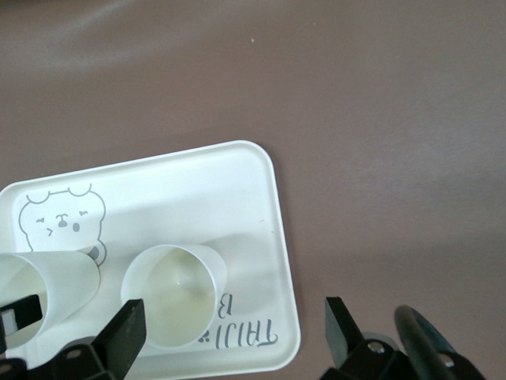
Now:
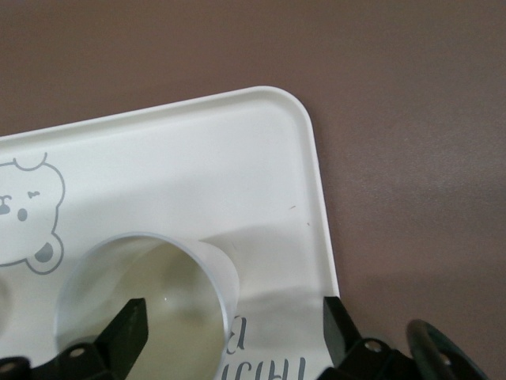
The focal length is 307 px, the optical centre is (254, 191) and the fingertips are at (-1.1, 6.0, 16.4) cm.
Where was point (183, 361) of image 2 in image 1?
[191, 321]
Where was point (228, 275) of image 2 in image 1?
[219, 267]
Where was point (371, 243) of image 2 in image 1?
[313, 243]
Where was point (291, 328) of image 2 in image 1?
[261, 300]
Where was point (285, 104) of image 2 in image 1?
[256, 152]
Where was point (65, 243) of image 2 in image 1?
[107, 246]
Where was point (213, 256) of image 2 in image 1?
[209, 255]
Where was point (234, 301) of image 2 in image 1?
[223, 284]
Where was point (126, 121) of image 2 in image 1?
[146, 163]
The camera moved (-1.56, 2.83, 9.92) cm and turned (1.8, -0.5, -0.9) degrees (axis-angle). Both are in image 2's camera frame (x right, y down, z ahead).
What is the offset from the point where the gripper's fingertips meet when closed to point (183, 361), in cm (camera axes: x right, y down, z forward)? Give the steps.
In image 1: (191, 321)
Lens distortion: small
With the camera's turn undone = (191, 321) rotated by (-1.8, 0.5, 0.9) degrees = (191, 331)
Disparity in y = 331 − 361 = -30 px
Pixels from centre = 331 − 191 = 140 px
Depth = (focal length × move down − pixels from centre × move ahead) ÷ disparity = (307 × 2.83 − 140 × 9.92) ÷ (-30) = (868.81 − 1388.8) ÷ (-30) = -519.99 ÷ (-30) = 17.3 cm
Right of the camera = (x − centre x) × depth ÷ focal length = (183 − 254) × 17.3 ÷ 307 = -4.0 cm
Down from the camera = (y − centre y) × depth ÷ focal length = (361 − 191) × 17.3 ÷ 307 = 9.6 cm
From the fingertips = (right, down, depth) − fingertips = (-4.0, 9.6, 17.3) − (-1.1, 6.0, 16.4) = (-2.9, 3.6, 0.9) cm
Would closing now pinch that exact spot? no
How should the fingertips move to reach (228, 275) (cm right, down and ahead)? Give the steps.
In image 1: (219, 267)
Lens distortion: small
With the camera's turn undone = (219, 267) rotated by (-1.8, 0.5, 0.9) degrees = (220, 277)
Disparity in x = 220 − 228 = -8 px, too small to triangulate
Depth by eye ≈ 18.5 cm
Right of the camera = (x − centre x) × depth ÷ focal length = (228 − 254) × 18.5 ÷ 307 = -1.6 cm
Down from the camera = (y − centre y) × depth ÷ focal length = (275 − 191) × 18.5 ÷ 307 = 5.1 cm
From the fingertips = (right, down, depth) − fingertips = (-1.6, 5.1, 18.5) − (-1.1, 6.0, 16.4) = (-0.5, -0.9, 2.1) cm
Would closing now pinch that exact spot? no
